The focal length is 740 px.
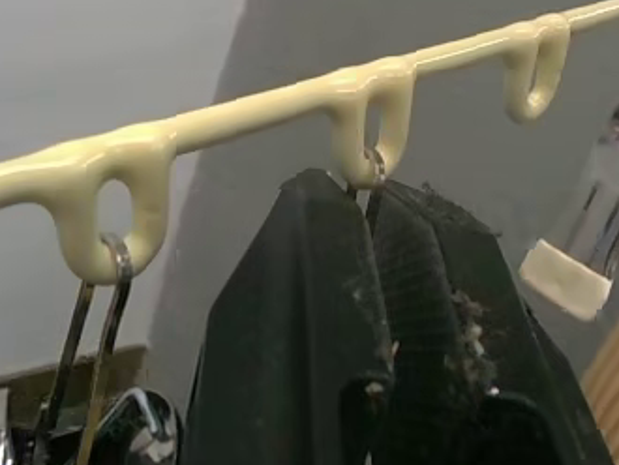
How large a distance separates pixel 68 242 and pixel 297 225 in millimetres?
26

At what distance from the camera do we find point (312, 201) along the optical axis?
8.6cm

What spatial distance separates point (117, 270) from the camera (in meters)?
0.087

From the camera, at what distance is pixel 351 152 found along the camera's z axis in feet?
0.311

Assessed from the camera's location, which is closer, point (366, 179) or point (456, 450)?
point (456, 450)

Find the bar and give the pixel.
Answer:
(374, 113)

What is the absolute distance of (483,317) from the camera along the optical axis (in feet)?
0.235

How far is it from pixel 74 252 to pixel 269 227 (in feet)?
0.072

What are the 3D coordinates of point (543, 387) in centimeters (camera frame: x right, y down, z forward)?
(2.1, 1.4, 6.7)

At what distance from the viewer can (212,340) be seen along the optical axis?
7.2 centimetres

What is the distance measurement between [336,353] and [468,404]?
0.012 m

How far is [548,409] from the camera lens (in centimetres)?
6.6

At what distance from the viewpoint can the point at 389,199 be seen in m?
0.092

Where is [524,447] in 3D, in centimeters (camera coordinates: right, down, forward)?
(1.8, 1.8, 6.6)

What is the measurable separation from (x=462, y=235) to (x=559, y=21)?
0.182 ft

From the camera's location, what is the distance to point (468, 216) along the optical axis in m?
0.086
